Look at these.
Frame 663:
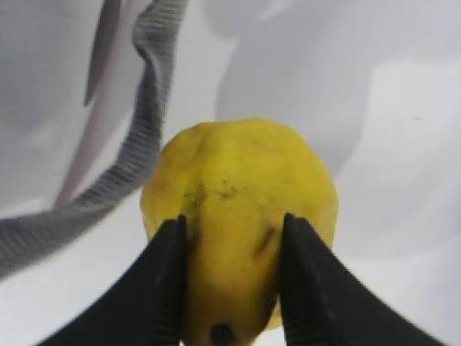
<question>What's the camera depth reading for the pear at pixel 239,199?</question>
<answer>0.113 m</answer>
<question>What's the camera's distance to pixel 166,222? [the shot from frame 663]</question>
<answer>0.114 m</answer>
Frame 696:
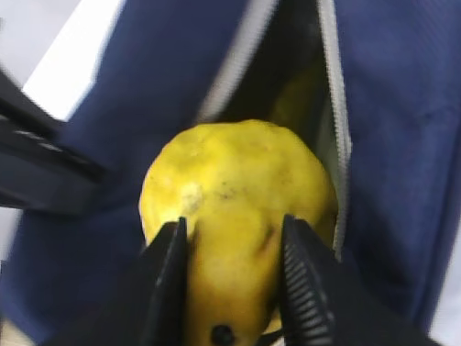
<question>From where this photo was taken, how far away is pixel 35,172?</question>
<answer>0.157 m</answer>
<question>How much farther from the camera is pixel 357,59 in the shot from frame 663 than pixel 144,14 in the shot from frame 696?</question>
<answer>0.088 m</answer>
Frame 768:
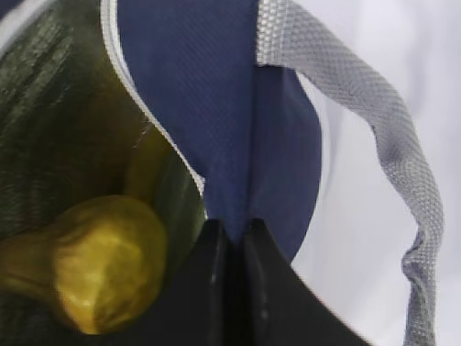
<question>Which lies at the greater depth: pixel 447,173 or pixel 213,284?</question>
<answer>pixel 447,173</answer>
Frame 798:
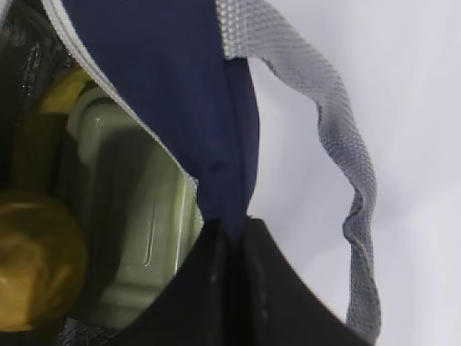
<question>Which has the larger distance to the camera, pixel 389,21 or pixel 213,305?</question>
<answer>pixel 389,21</answer>
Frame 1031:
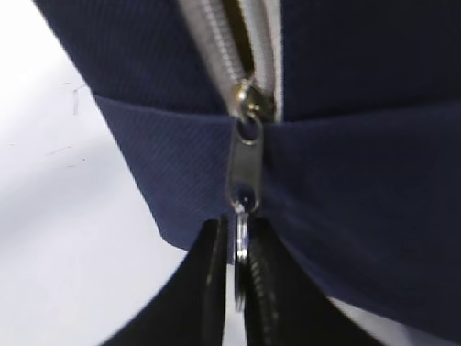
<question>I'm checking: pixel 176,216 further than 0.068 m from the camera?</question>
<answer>yes</answer>
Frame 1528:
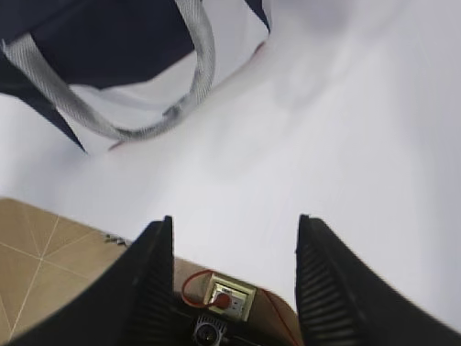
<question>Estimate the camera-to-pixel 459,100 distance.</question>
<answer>0.426 m</answer>
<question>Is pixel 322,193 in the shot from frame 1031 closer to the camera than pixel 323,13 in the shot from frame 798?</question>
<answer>yes</answer>
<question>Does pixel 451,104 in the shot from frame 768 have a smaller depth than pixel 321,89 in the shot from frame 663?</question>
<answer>no</answer>
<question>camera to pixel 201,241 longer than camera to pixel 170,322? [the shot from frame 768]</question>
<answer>yes</answer>
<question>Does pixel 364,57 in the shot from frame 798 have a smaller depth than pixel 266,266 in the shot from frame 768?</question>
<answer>no</answer>
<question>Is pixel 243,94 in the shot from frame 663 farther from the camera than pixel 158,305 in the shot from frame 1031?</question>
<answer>yes</answer>
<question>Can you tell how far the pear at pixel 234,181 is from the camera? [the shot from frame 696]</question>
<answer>0.113 m</answer>
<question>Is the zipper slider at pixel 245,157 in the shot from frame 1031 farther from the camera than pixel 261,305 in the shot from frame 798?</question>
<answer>yes</answer>
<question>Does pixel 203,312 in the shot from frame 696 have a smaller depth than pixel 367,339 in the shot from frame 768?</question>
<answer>yes</answer>
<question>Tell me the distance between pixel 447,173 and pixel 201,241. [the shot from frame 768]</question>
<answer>0.282 m</answer>
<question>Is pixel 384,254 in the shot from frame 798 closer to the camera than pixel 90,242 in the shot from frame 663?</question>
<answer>no</answer>
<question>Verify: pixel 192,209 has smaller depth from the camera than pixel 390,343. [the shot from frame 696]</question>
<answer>no</answer>
